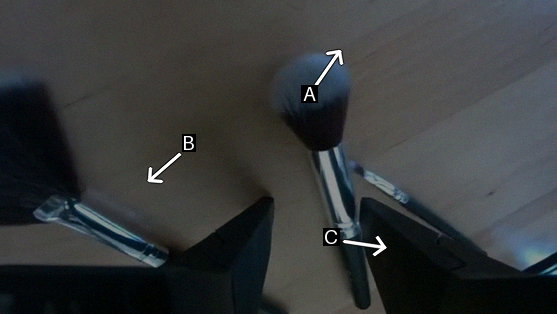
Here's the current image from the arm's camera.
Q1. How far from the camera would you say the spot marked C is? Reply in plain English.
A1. Relative to the camera, the spot marked C sits at a depth of 0.077 metres.

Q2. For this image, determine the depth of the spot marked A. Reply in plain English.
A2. The spot marked A lies at roughly 0.079 metres from the camera.

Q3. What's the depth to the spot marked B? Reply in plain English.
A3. By my estimate, the spot marked B is 0.082 metres from the camera.

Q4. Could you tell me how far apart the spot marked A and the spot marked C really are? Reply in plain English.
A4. The Euclidean distance from the spot marked A to the spot marked C measures 0.056 metres.

